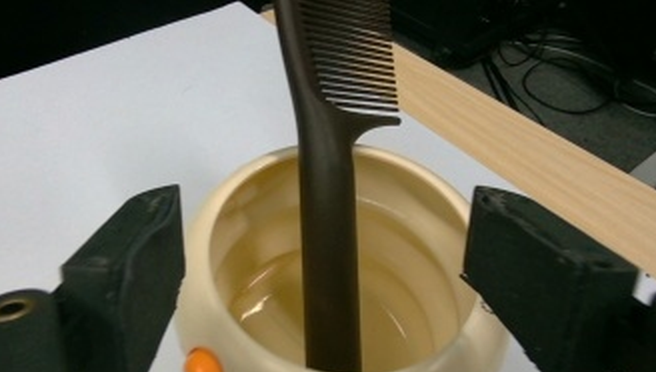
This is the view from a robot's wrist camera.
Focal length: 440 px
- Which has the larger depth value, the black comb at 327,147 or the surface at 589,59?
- The surface at 589,59.
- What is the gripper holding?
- Nothing, its jaws are open.
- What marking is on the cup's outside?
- There is an orange spot on the outside of the cup.
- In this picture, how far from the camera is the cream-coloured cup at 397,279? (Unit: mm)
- 178 mm.
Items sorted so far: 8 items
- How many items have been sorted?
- So far, 8 items have been sorted.
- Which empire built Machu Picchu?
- The Inca Empire
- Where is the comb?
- The comb is standing in the cream-coloured cup.
